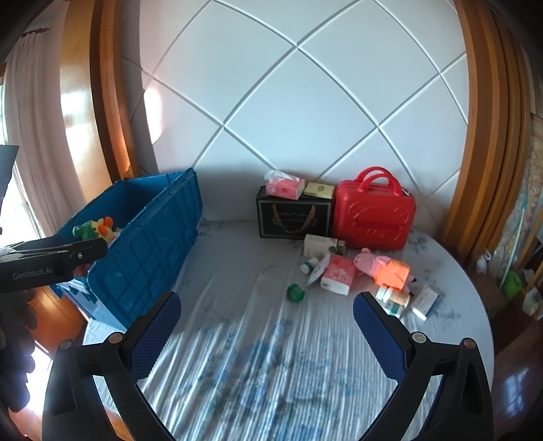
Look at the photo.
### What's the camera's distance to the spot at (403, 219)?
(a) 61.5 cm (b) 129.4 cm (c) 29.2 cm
a

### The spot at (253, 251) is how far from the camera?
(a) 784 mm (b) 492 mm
a

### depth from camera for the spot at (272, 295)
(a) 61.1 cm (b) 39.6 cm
a

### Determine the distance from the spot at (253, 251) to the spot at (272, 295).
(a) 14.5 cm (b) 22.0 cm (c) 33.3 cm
b

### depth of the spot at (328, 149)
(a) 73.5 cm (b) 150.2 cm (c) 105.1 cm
a

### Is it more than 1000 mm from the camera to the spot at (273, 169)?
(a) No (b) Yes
a

